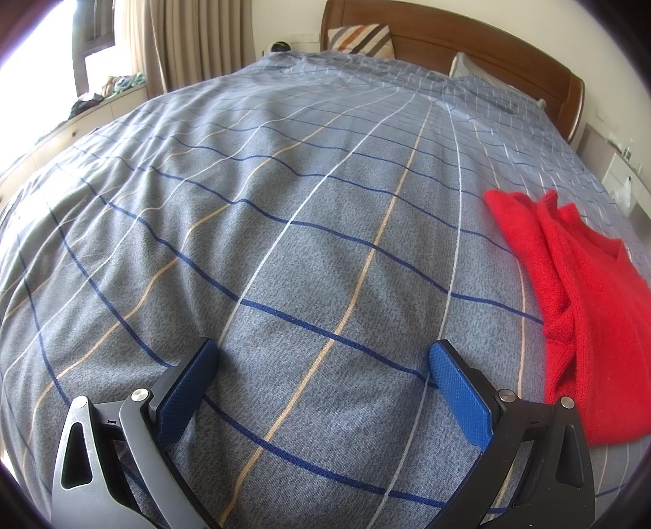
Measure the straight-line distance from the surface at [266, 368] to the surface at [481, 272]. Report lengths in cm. Looks like 11.9 centimetres.
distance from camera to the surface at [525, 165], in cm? That's 26.3 centimetres.
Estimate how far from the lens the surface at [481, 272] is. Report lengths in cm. Maybe 11.9 centimetres.
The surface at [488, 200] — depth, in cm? Maybe 15.9 centimetres.
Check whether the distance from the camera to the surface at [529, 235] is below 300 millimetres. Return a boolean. True
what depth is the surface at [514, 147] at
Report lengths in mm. It's about 325 millimetres away.
